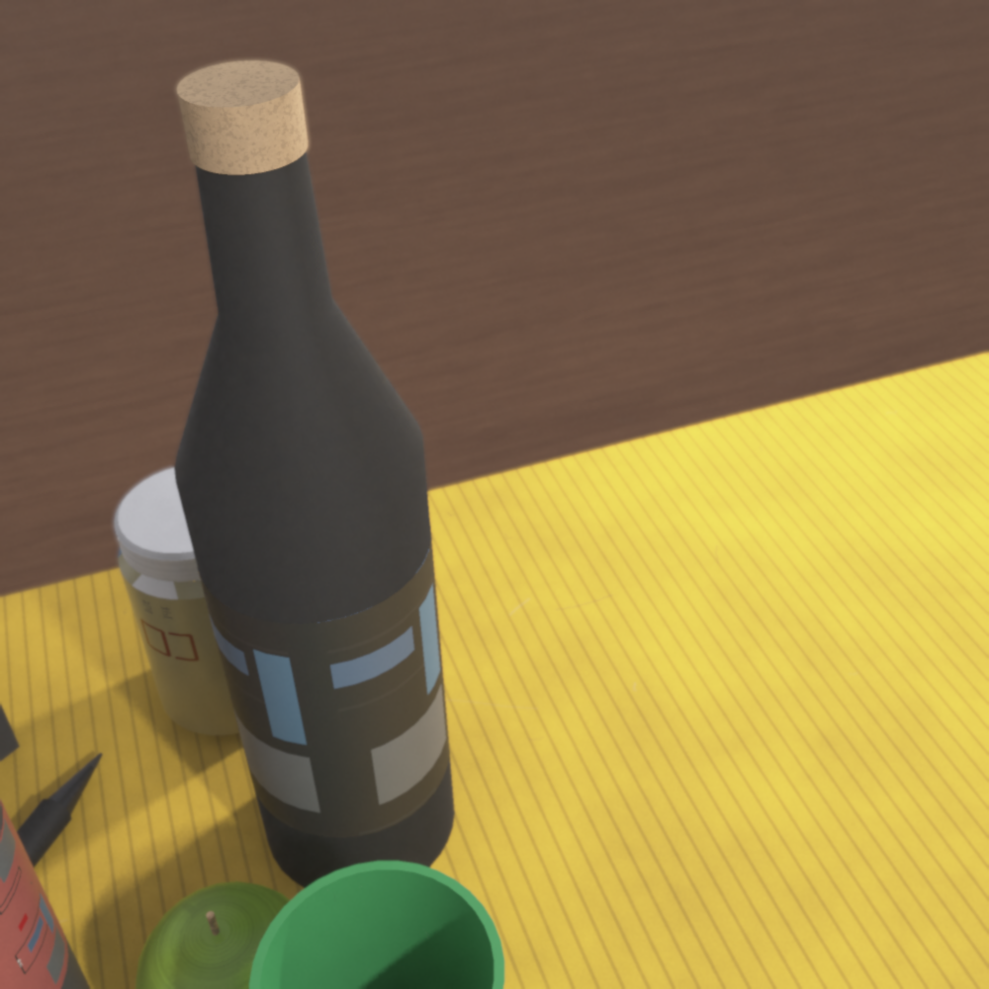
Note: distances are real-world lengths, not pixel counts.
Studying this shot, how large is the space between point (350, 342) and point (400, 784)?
169mm

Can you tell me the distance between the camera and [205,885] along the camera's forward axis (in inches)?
18.58

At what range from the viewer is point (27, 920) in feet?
1.23

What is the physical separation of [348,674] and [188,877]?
5.77 inches

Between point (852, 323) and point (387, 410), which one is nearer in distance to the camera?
point (387, 410)

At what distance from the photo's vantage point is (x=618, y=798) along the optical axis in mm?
497

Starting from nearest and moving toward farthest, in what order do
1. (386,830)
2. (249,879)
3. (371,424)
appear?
(371,424)
(386,830)
(249,879)

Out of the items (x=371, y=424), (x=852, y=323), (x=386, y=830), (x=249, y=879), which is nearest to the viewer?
(x=371, y=424)

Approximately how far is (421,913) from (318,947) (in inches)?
1.29

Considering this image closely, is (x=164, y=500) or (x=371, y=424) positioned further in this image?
(x=164, y=500)

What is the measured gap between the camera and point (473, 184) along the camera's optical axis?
236.8 centimetres

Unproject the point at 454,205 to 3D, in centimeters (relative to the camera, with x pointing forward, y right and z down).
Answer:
(230.4, -7.5, -54.4)

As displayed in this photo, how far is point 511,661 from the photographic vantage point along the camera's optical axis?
0.56 meters

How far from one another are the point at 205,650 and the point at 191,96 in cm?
25.2

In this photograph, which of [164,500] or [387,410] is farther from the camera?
[164,500]

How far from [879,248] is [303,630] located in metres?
1.96

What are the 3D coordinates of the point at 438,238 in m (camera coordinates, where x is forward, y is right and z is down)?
(2.205, -0.101, -0.460)

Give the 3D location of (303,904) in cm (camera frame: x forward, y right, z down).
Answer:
(36.0, -5.6, 12.0)

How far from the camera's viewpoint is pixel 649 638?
1.851 feet

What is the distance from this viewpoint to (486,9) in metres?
3.13

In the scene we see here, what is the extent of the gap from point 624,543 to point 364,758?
237 mm

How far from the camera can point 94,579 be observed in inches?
23.85

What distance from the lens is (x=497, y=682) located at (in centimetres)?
54.6
